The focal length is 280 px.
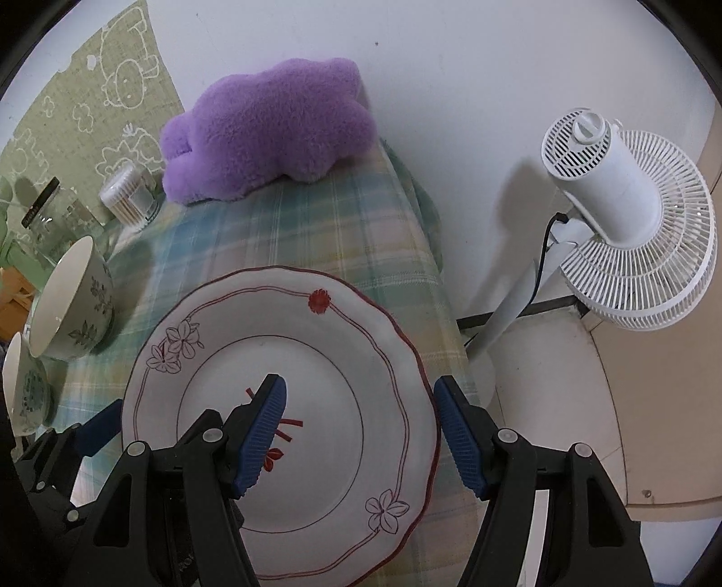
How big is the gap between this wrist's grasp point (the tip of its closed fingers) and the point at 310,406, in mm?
30

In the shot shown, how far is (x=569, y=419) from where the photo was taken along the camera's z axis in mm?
707

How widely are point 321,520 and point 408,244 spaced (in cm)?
17.7

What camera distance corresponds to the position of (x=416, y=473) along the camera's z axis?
9.5cm

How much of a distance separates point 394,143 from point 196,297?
304 mm

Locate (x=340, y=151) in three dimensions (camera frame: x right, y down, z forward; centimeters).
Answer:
(-1.7, -14.4, 22.4)

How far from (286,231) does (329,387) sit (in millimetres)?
133

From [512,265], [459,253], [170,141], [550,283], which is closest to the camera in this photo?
[170,141]

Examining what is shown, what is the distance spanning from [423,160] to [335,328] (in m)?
0.32

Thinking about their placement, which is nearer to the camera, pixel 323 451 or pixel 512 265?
pixel 323 451

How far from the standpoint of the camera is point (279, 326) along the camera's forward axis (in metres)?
0.15

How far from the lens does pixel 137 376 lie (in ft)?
0.41

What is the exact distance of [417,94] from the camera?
252 mm

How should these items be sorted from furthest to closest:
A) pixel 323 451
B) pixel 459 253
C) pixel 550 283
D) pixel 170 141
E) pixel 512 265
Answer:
pixel 550 283 → pixel 512 265 → pixel 459 253 → pixel 170 141 → pixel 323 451

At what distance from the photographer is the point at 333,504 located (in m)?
0.11

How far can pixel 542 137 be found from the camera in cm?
29.5

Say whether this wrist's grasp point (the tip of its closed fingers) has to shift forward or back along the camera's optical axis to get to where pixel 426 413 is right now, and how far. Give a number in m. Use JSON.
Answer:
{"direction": "back", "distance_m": 0.026}

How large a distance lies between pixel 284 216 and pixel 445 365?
0.17m

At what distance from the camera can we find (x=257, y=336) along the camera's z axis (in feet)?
0.49

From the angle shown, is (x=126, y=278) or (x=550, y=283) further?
(x=550, y=283)

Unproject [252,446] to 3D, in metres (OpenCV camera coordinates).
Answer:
(-0.034, 0.044, 0.077)

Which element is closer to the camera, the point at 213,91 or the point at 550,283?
the point at 213,91

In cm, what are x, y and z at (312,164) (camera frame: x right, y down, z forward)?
(-4.2, -13.0, 22.2)

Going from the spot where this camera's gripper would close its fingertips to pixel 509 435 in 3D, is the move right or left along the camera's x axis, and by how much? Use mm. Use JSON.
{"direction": "right", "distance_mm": 47}

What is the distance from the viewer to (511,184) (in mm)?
382

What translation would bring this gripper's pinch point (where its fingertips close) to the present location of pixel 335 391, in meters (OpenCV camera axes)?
(-0.012, 0.005, 0.005)

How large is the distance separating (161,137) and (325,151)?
19.8 cm
